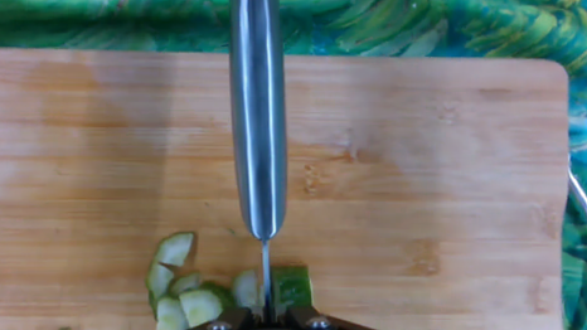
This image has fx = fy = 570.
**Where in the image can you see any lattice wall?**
Not visible

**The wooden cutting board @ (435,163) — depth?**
Roughly 31.6 centimeters

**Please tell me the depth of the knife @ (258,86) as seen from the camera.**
Roughly 16.2 centimeters

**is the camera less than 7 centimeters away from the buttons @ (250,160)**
Can't see any buttons

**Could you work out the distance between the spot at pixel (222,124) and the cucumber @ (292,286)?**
Roughly 9.4 centimeters

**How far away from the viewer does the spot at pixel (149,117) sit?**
Roughly 30.2 centimeters

